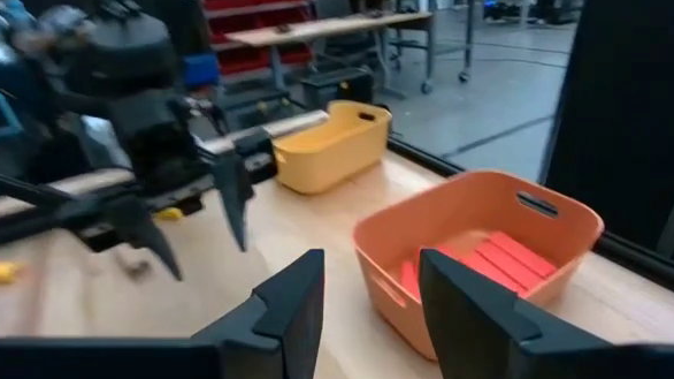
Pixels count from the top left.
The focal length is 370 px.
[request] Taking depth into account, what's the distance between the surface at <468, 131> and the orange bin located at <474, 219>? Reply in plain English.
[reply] The 3D distance between the surface at <468, 131> and the orange bin located at <474, 219> comes to 2.55 m.
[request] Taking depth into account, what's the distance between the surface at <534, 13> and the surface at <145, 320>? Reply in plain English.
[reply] The 3D distance between the surface at <534, 13> and the surface at <145, 320> comes to 6.14 m.
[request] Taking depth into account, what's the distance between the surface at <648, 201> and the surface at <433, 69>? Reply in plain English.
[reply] The 3D distance between the surface at <648, 201> and the surface at <433, 69> comes to 2.89 m.
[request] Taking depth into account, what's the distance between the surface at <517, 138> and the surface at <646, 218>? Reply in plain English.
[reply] The 3D distance between the surface at <517, 138> and the surface at <646, 218> comes to 1.55 m.
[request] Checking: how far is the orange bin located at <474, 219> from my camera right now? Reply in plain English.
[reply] The orange bin located at <474, 219> appears at a camera distance of 0.43 m.
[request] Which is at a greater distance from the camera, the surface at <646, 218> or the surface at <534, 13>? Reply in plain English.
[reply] Of the pair the surface at <646, 218> and the surface at <534, 13>, the one farther out is the surface at <534, 13>.
